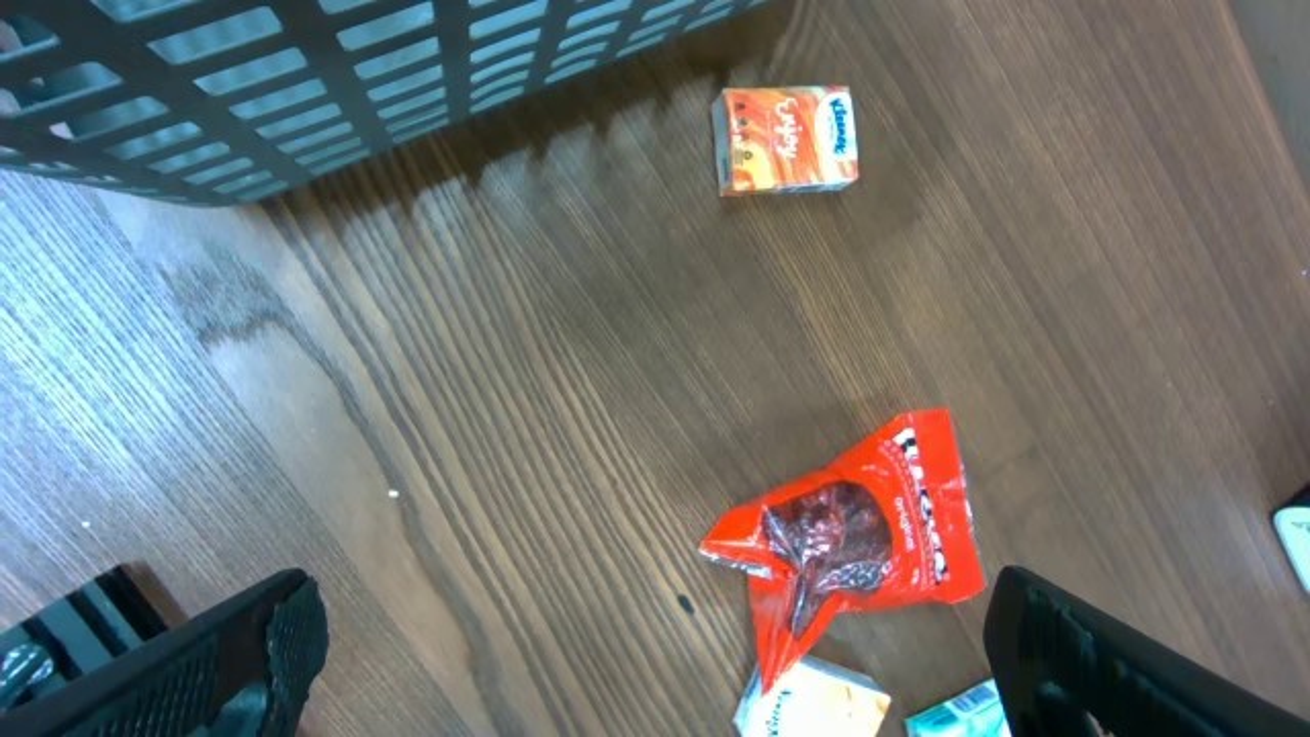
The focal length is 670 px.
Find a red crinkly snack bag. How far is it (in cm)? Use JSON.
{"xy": [852, 541], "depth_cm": 34.3}
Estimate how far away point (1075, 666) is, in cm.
7.5
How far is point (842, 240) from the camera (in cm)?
38.8
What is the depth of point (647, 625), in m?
0.365
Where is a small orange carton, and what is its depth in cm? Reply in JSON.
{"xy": [784, 125], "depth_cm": 35.0}
